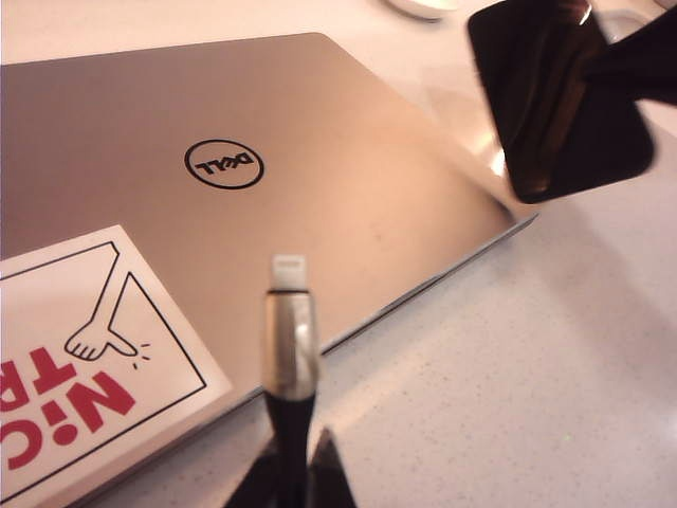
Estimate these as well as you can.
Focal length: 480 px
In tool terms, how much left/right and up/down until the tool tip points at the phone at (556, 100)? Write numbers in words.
fourteen centimetres to the right; two centimetres up
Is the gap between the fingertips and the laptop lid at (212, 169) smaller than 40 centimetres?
yes
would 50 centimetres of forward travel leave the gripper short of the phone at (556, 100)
no
